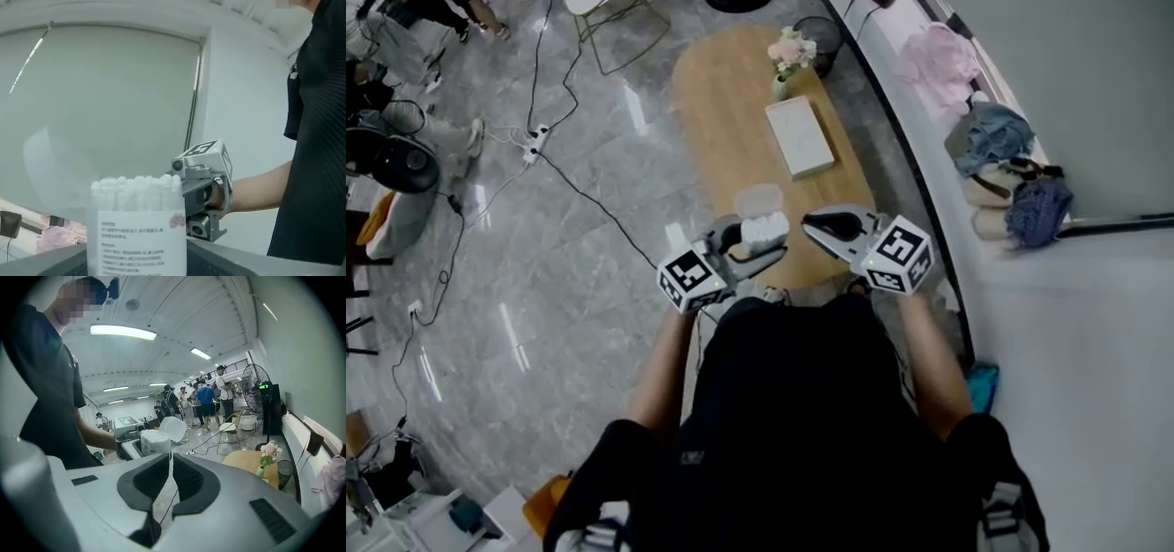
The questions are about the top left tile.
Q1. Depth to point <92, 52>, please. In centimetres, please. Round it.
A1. 128

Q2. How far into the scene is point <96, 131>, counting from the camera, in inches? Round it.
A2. 43

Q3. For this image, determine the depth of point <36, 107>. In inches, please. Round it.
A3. 40

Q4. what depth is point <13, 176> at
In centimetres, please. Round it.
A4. 81

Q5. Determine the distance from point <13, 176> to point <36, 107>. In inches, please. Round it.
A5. 26

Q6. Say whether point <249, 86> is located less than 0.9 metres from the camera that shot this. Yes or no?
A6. no

